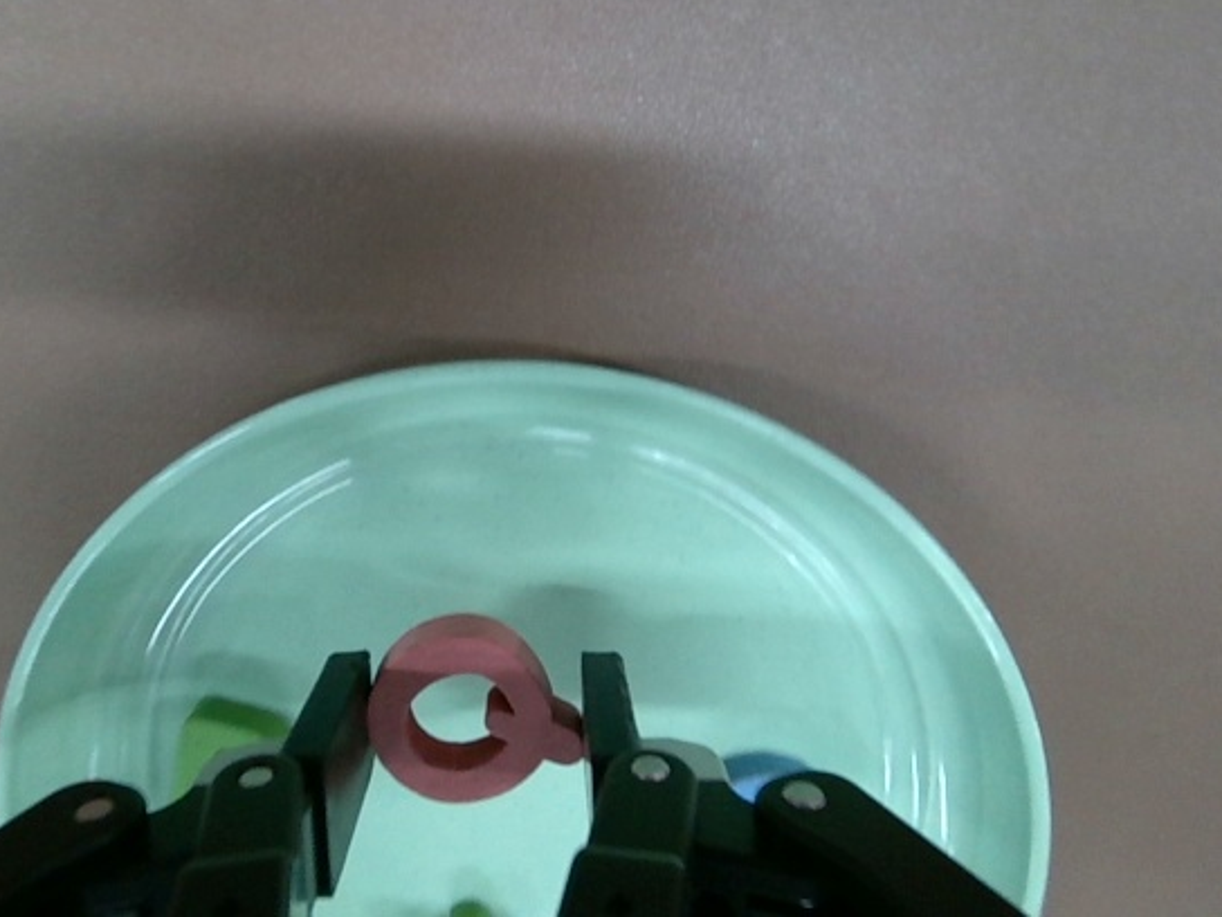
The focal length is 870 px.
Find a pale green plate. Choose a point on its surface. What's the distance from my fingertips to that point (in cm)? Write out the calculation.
Where the fingertips would meet: pixel (473, 697), depth ≈ 16.4 cm
Pale green plate: pixel (607, 511), depth ≈ 16.7 cm
Forward = object depth - fingertip depth = 16.7 - 16.4 = 0.3 cm
Right of the fingertips ≈ 2.6 cm
Down from the fingertips ≈ -3.5 cm
Distance = √(forward² + right² + down²) = √(0.3² + 2.6² + (-3.5)²) = 4.4 cm
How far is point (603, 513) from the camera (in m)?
0.167
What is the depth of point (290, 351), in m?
0.166
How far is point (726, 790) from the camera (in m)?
0.119
